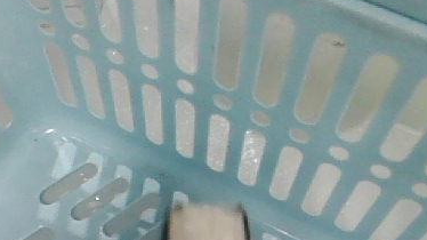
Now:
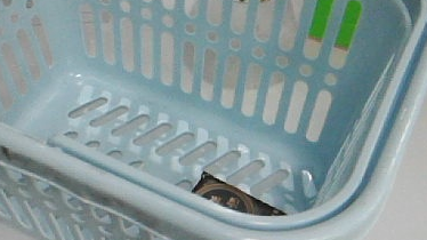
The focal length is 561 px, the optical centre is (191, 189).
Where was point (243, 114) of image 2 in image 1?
[304, 211]
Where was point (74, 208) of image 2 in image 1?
out of view
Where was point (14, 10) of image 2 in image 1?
out of view
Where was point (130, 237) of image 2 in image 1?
out of view
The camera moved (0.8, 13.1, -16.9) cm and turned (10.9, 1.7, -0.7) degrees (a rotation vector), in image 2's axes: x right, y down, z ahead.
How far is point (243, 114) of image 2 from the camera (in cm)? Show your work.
Match in image 1: (304, 211)
Lens distortion: small
Corrected for the turn = (304, 211) rotated by (-10.9, -1.7, 0.7) degrees = (289, 321)
Parallax in y = 321 − 114 = 207 px
Pixels from centre = 321 − 189 = 132 px
Depth = (focal length × move down − pixels from centre × move ahead) / parallax = (561 × 13.1 − 132 × (-16.9)) / 207 = (7349.1 − (-2230.8)) / 207 = 9579.9 / 207 = 46.3 cm
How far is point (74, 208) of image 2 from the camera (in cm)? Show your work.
Match in image 1: out of view, so can't triangulate
Depth ≈ 32.0 cm
